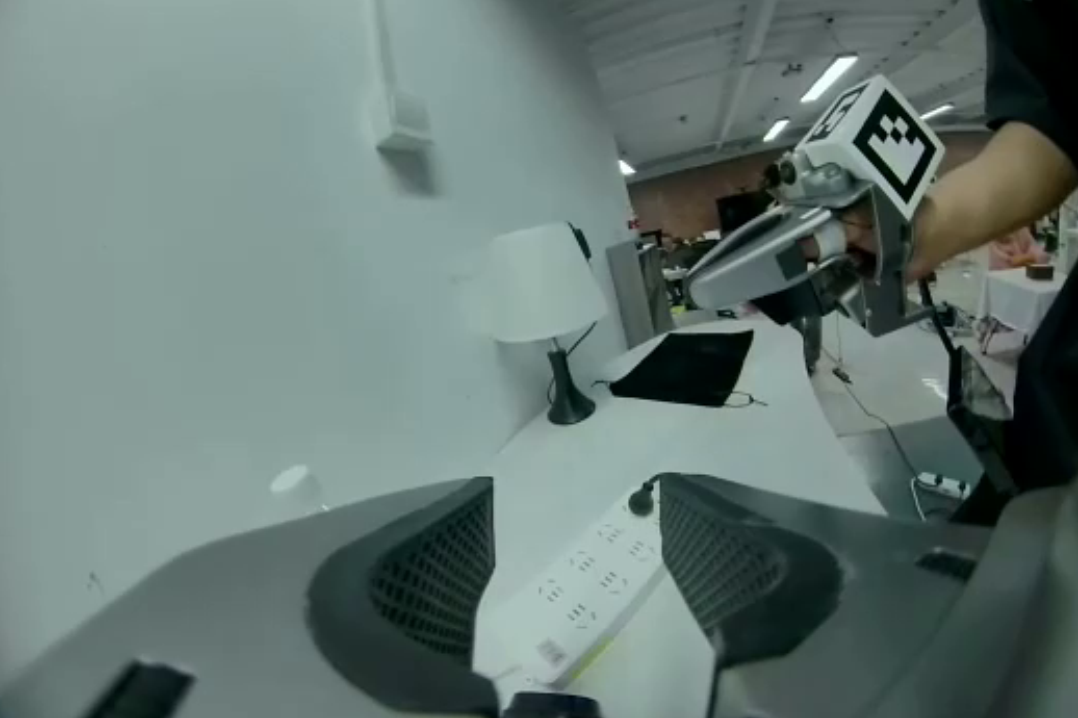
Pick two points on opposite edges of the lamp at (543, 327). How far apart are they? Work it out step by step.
Real size ≈ 18.7 cm
Endpoints: (495, 338), (606, 313)
Size in pixels = √((606 - 495)² + (338 - 313)²) = 114 px
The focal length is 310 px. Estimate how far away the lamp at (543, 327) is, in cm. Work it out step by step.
Distance from the camera = focal length × real size / size in pixels = 310 × 18.7 / 114 = 50.9 cm
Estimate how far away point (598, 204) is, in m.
1.353
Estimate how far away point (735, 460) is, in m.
0.375
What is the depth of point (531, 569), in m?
0.295
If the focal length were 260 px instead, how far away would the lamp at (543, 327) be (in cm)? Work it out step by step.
Distance from the camera = focal length × real size / size in pixels = 260 × 18.7 / 114 = 42.6 cm
